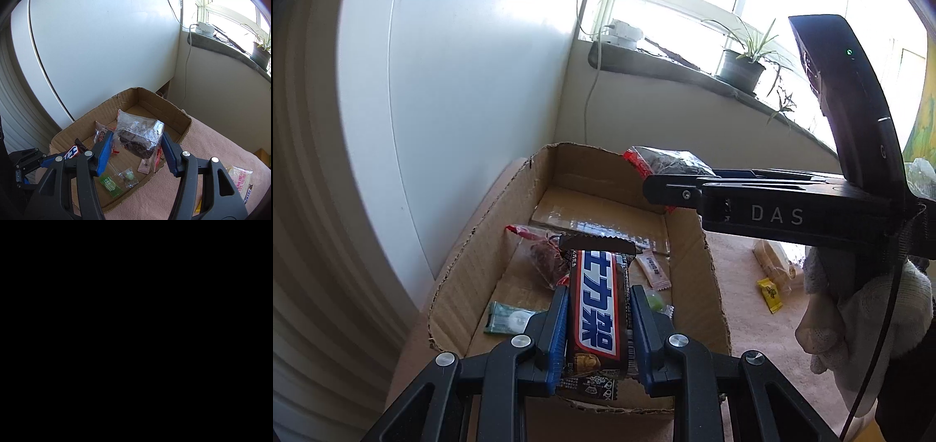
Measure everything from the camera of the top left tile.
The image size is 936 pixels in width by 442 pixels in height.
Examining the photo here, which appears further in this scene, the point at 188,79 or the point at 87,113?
the point at 188,79

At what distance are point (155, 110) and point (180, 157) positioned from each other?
0.194m

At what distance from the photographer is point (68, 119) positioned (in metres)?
0.222

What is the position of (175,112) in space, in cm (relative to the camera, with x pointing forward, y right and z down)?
(21.0, 8.5, 1.2)

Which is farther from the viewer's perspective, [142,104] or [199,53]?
[199,53]

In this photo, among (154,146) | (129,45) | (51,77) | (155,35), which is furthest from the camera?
(155,35)

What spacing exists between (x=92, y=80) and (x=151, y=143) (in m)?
0.213

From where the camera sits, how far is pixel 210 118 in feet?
1.838

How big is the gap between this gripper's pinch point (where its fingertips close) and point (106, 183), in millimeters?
122

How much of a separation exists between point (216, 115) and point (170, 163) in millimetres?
662

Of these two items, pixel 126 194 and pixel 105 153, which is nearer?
pixel 105 153

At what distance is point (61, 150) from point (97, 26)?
0.288 meters

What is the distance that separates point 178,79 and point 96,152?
662 millimetres

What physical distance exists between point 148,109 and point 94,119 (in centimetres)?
14.1

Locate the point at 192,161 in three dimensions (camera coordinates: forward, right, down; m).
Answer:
(0.064, 0.044, 0.042)

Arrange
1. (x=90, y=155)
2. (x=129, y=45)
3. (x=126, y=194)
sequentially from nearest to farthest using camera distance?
1. (x=90, y=155)
2. (x=126, y=194)
3. (x=129, y=45)

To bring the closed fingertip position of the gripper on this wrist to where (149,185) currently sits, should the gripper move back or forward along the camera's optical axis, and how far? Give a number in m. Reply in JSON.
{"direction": "forward", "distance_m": 0.027}

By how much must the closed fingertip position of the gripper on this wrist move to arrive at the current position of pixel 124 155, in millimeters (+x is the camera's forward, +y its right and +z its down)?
(70, -25, 65)

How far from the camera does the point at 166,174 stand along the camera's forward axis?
0.168 metres

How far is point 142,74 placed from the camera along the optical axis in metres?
0.381

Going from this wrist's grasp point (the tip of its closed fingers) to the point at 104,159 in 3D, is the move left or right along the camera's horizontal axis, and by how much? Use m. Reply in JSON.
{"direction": "left", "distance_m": 0.029}

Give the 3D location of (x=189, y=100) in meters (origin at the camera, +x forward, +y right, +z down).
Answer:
(0.624, 0.358, -0.044)

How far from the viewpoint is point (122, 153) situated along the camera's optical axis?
0.203 meters

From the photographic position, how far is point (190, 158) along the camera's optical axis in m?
0.067

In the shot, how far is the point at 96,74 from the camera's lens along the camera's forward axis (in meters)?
0.236

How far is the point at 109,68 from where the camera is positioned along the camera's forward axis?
0.259 meters

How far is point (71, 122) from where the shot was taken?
0.768 ft
